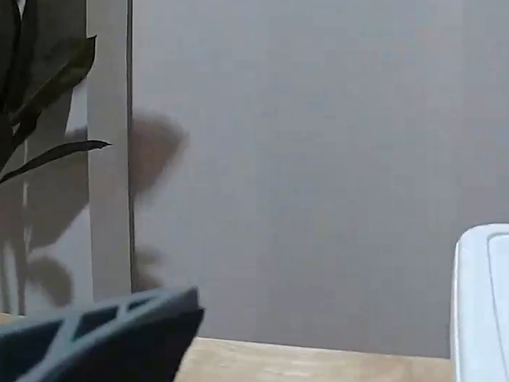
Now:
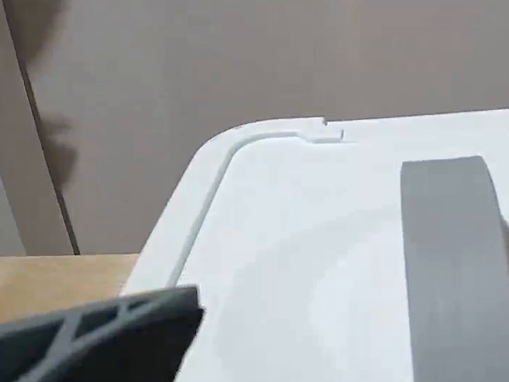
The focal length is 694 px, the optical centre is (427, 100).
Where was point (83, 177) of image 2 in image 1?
hidden
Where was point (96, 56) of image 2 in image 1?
[201, 196]
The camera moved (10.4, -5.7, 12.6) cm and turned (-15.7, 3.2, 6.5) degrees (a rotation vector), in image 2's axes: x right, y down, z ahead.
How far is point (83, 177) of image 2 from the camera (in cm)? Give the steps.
Match in image 1: hidden, so can't triangulate
Depth by eye ≈ 162.9 cm
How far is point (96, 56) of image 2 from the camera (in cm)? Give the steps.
Match in image 1: (201, 196)
Lens distortion: too large to triangulate
Depth by eye ≈ 151.4 cm
